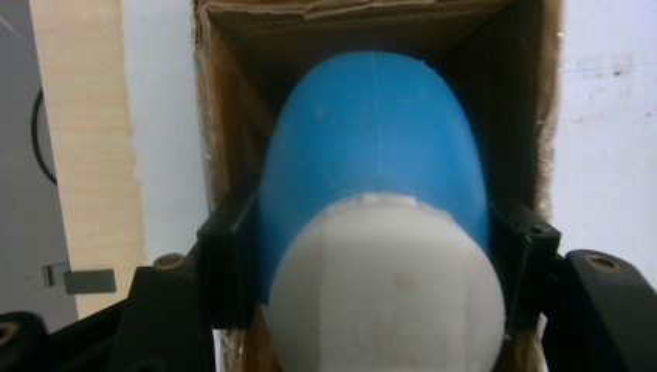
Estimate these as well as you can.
Check whether the distance from the camera to the blue bottle at (372, 163) exceeds 1 in. Yes or no?
yes
Along the viewing direction, how far away is the spot at pixel (411, 134), in inches? Number only.
2.9
How much distance lies between the blue bottle at (372, 163) and the spot at pixel (30, 245), point to point, in inches? Number only.
49.7
how about the spot at pixel (95, 47), is it farther than 20 in from the camera
Yes or no?
no
What's the depth to the spot at pixel (561, 75), in inches? Number only.
9.6
Is it the case that the spot at pixel (521, 192) is closer to the camera than the spot at pixel (323, 42)? Yes or no?
yes
